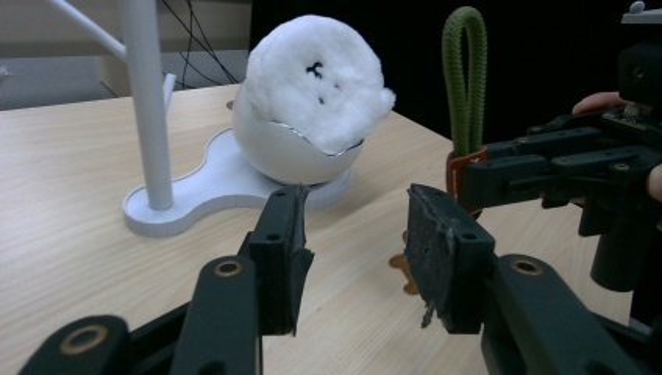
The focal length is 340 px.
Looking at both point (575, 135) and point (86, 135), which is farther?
point (86, 135)

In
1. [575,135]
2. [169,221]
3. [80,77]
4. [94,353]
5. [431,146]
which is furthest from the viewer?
[80,77]

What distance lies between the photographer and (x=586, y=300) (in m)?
0.320

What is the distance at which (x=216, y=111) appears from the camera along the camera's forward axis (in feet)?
1.596

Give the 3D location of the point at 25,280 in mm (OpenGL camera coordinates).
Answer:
(-205, -62, -226)

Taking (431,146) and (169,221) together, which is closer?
(169,221)

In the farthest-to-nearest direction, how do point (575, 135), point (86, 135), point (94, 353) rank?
point (86, 135) → point (575, 135) → point (94, 353)

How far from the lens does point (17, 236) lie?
0.251 m

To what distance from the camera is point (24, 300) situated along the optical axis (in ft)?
0.705

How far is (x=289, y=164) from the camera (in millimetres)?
302

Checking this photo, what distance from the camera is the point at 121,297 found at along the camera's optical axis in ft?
0.753

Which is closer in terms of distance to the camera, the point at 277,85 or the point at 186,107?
the point at 277,85

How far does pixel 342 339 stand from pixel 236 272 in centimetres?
19.1

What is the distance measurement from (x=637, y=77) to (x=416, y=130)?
402 millimetres

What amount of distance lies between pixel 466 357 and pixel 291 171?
0.671ft

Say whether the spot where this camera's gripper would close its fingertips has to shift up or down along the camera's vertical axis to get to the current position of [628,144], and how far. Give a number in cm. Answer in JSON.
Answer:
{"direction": "up", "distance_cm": 3.1}

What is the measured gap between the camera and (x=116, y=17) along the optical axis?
1.376m

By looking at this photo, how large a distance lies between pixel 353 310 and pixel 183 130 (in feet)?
1.015

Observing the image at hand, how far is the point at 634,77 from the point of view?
18.1cm

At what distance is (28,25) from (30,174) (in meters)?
1.345

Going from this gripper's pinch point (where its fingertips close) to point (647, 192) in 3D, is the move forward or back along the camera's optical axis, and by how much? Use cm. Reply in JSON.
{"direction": "forward", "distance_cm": 4.3}

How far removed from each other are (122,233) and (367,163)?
0.290m

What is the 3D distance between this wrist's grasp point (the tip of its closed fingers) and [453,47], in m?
0.095

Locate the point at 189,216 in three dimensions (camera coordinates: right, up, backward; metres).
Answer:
(-0.122, -0.025, -0.291)

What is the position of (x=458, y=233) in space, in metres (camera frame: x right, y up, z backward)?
(0.024, -0.009, -0.063)

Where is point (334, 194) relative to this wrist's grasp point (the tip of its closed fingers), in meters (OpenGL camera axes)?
(-0.006, 0.000, -0.248)

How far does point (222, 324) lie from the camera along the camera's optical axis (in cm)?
5.9
